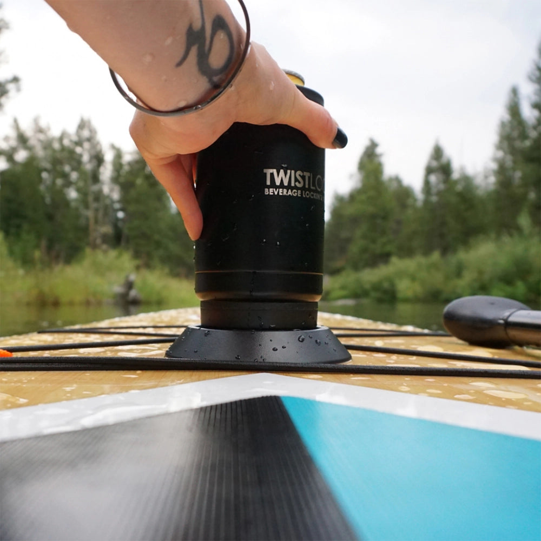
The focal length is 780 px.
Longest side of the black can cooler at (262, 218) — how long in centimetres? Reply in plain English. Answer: Looks like 14 cm.
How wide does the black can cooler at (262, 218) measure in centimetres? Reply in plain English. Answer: 7 cm or so.
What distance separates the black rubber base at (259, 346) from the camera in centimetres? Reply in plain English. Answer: Maybe 46 cm.
